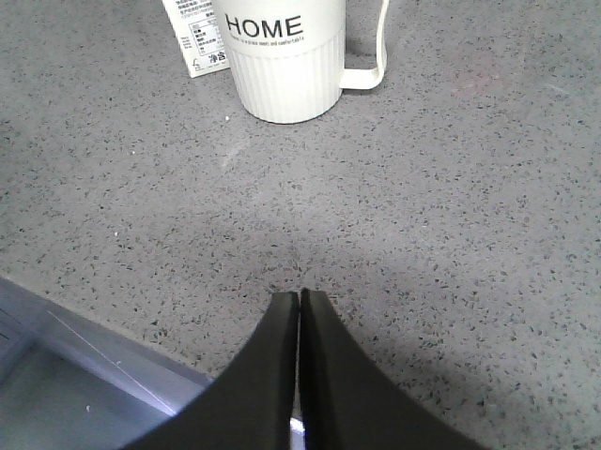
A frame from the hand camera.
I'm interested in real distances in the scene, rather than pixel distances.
The distance from the spot at pixel (185, 323) to the spot at pixel (442, 48) is 270 mm.
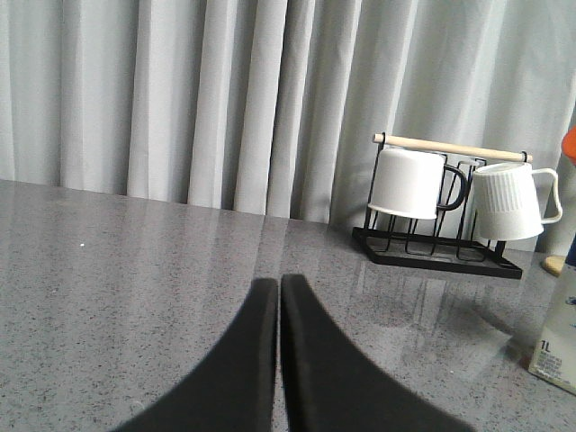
The distance from the spot at pixel (560, 91) to the spot at pixel (176, 332) is 706 mm.
